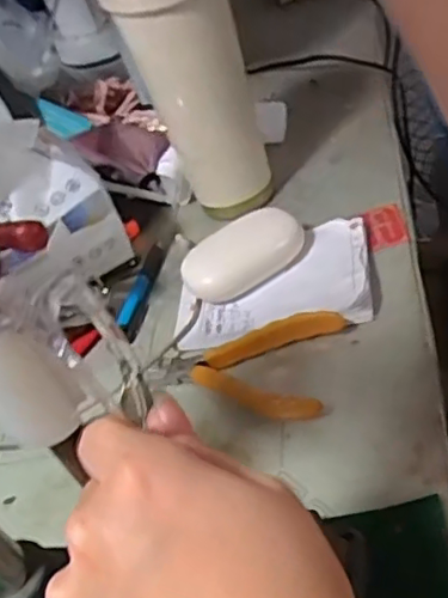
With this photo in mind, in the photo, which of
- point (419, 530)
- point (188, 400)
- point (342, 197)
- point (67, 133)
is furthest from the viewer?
point (67, 133)

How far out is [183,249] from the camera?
0.598 m

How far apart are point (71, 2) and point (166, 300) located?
0.459 m

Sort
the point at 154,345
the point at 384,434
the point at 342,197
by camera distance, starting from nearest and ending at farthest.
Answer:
the point at 384,434 < the point at 154,345 < the point at 342,197

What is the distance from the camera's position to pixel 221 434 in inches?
16.76

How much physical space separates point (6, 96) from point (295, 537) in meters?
0.594

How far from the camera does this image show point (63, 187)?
548mm

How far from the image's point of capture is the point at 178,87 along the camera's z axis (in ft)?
1.866

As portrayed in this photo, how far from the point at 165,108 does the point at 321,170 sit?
5.59 inches

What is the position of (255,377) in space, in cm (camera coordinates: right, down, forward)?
(2.1, 5.2, 45.2)

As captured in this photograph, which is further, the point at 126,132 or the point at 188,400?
the point at 126,132

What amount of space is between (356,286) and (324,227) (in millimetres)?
90

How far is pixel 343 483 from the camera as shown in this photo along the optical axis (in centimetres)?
37.2

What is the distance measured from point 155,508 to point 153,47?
432 mm

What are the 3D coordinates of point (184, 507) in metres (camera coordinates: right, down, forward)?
(-0.011, 0.056, 0.179)

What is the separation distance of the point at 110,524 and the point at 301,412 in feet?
0.804

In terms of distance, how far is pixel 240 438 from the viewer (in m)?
0.423

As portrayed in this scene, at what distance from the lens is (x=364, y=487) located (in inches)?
14.45

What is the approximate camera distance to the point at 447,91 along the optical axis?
0.245 meters

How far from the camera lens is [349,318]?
0.471 meters

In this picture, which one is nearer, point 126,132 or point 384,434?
point 384,434

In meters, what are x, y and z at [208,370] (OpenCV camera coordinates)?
(-0.010, 0.049, 0.464)
